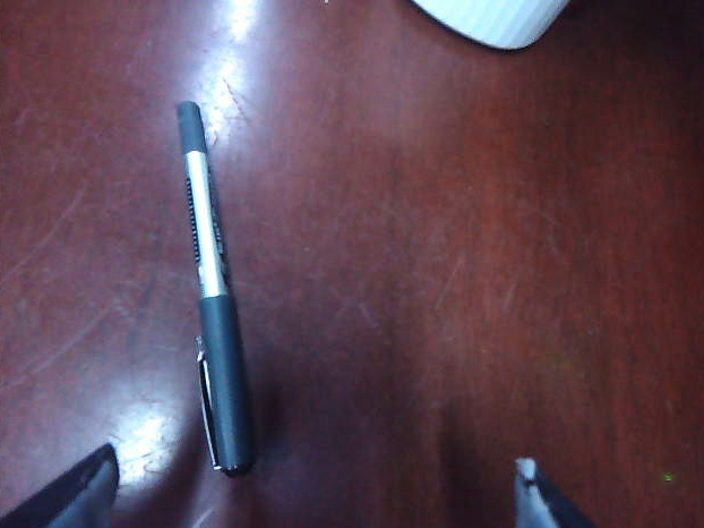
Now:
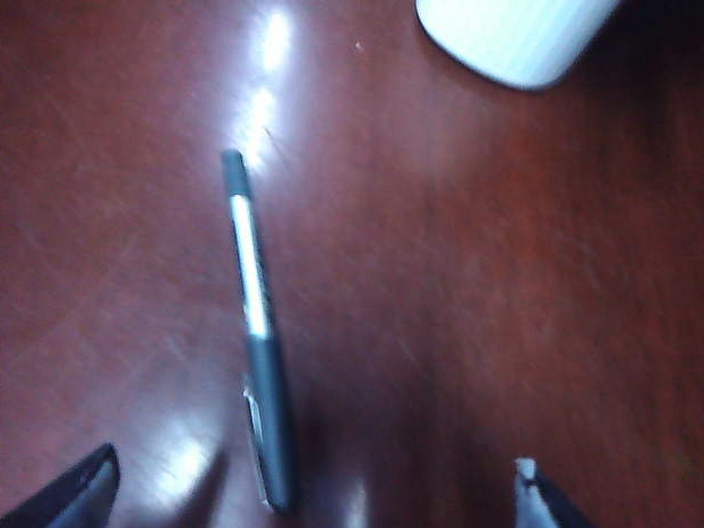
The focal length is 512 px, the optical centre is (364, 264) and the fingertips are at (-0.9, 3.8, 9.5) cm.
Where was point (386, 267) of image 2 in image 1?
[349, 231]
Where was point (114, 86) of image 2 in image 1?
[62, 30]
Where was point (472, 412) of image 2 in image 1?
[431, 377]
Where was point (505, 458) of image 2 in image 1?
[462, 422]
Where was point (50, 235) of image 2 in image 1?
out of view
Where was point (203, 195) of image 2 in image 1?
[156, 149]
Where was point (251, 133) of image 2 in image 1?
[211, 86]
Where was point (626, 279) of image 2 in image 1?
[587, 250]
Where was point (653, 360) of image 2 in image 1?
[610, 330]
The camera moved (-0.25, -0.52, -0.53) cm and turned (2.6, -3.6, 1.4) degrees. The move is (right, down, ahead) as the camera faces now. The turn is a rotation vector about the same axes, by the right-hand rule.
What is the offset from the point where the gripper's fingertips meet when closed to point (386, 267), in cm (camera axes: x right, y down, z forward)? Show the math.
In image 1: (349, 231)
Lens distortion: small
With the camera's turn undone = (349, 231) rotated by (-2.6, 3.6, -1.4) degrees = (381, 254)
Shift in y = 254 − 267 = -13 px
Pixels from centre = 254 − 264 = -10 px
Depth = (focal length × move down − pixels from centre × move ahead) ÷ shift = (512 × (-0.52) − (-10) × (-0.53)) ÷ (-13) = (-266.24 − 5.3) ÷ (-13) = -271.54 ÷ (-13) = 20.9 cm
Right of the camera = (x − centre x) × depth ÷ focal length = (386 − 364) × 20.9 ÷ 512 = 0.9 cm
Down from the camera = (y − centre y) × depth ÷ focal length = (267 − 264) × 20.9 ÷ 512 = 0.1 cm
Offset = (right, down, depth) − fingertips = (0.9, 0.1, 20.9) − (-0.9, 3.8, 9.5) = (1.8, -3.7, 11.4) cm
Between the fingers? no
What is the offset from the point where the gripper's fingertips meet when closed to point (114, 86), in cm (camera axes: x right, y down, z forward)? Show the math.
In image 1: (62, 30)
Lens distortion: small, but there's too little parallax to triangulate reliably
Estimated depth ≈ 22.5 cm
Right of the camera = (x − centre x) × depth ÷ focal length = (114 − 364) × 22.5 ÷ 512 = -11.0 cm
Down from the camera = (y − centre y) × depth ÷ focal length = (86 − 264) × 22.5 ÷ 512 = -7.8 cm
Offset = (right, down, depth) − fingertips = (-11.0, -7.8, 22.5) − (-0.9, 3.8, 9.5) = (-10.1, -11.6, 13.0) cm
Between the fingers? no
